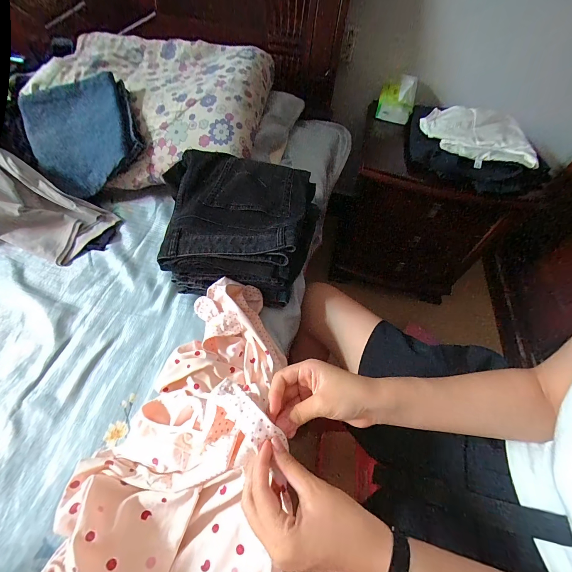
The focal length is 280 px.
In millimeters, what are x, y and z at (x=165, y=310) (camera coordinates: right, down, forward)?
(-219, 45, 510)

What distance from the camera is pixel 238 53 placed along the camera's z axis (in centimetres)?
67.1

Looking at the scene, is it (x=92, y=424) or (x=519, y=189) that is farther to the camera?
(x=519, y=189)

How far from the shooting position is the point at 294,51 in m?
0.680

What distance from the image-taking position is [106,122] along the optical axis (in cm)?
57.0

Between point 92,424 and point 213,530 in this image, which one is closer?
point 213,530

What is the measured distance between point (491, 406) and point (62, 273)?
27.95 inches

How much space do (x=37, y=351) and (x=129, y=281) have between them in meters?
0.176

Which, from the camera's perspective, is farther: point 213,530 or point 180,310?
point 180,310

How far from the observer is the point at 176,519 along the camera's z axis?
1.053 feet

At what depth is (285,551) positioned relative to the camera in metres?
0.203

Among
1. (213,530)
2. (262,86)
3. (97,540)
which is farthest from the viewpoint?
(262,86)

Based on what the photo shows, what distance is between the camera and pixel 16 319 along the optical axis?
489mm

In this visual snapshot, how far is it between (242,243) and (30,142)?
0.560 meters

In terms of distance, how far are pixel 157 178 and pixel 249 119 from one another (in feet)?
0.789

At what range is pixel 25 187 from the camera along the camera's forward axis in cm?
57.5

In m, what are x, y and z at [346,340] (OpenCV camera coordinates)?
(0.116, 0.104, 0.533)

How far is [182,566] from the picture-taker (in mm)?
306

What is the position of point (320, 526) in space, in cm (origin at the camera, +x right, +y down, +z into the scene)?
(2.6, 18.1, 21.1)

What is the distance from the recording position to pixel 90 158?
603 millimetres

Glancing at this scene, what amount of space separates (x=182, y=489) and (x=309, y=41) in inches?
32.56

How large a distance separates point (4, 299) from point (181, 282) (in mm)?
311

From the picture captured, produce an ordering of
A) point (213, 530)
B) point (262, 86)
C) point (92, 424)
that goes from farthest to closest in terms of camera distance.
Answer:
point (262, 86)
point (92, 424)
point (213, 530)
